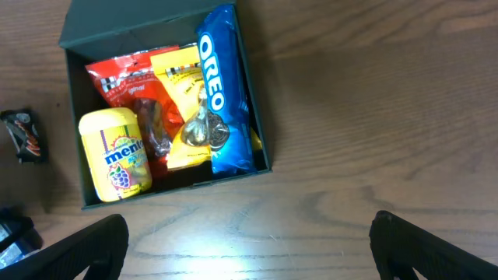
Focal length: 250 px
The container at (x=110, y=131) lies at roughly 24.5 centimetres from the camera.
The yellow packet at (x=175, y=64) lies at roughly 30.6 centimetres from the camera.
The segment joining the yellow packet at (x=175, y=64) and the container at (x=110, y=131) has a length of 11.2 centimetres.
